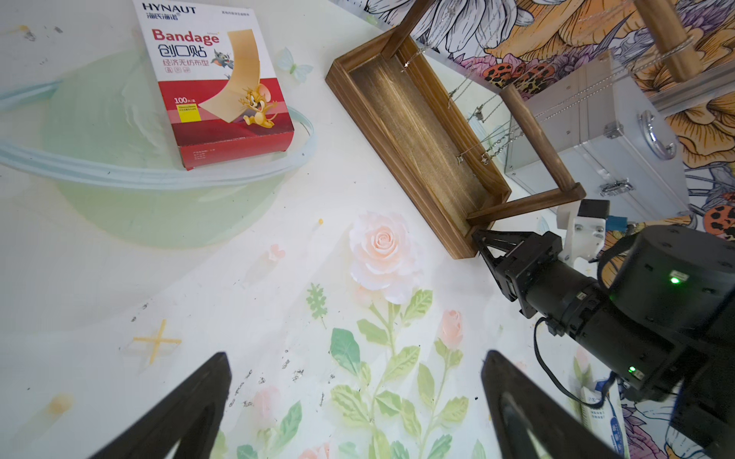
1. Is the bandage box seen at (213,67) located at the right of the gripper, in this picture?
No.
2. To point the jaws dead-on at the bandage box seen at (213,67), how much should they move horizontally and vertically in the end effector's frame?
Left 13.5 cm; up 10.0 cm.
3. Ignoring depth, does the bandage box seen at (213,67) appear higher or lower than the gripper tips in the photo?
Higher.
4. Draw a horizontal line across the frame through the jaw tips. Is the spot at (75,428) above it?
No.
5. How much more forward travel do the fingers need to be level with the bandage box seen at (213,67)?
Roughly 21.1 cm.
